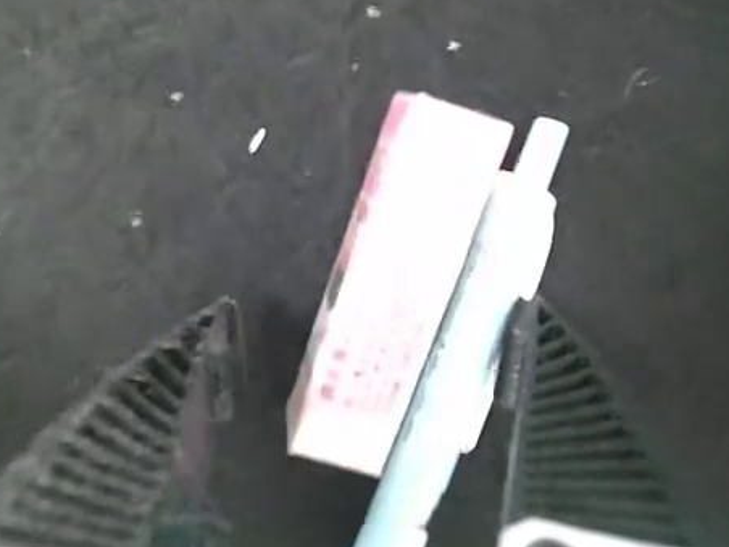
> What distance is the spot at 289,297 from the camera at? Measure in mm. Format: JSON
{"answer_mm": 130}
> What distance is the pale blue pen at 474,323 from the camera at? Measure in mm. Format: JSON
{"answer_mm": 121}
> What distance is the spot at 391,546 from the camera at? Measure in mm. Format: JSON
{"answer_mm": 129}
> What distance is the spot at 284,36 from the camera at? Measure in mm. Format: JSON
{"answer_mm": 119}
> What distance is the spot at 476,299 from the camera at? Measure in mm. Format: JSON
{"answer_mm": 120}
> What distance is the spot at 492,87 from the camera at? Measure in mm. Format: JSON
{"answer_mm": 123}
